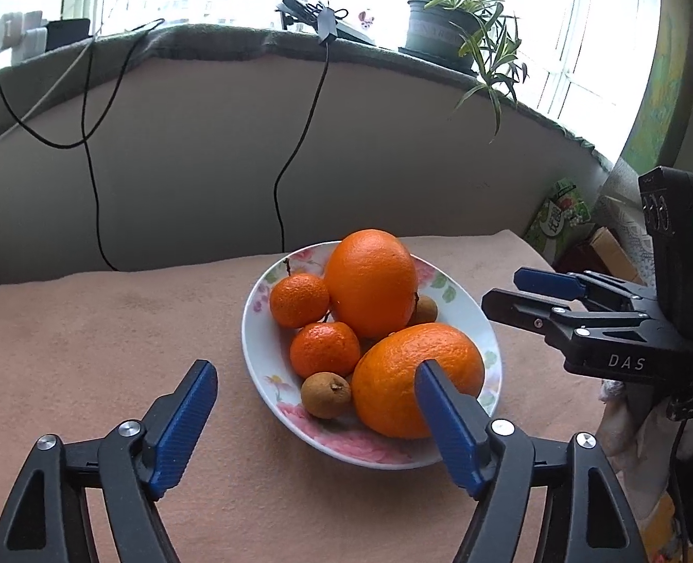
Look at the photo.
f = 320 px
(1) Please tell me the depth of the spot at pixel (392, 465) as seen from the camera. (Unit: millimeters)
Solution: 138 mm
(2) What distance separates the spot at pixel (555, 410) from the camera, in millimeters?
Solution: 215 mm
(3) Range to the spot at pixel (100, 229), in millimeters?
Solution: 299 mm
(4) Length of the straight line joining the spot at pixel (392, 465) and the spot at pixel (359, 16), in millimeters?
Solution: 1211 mm
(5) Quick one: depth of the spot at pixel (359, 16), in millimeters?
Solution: 809 mm
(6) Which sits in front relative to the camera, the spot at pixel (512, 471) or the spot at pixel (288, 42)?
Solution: the spot at pixel (512, 471)
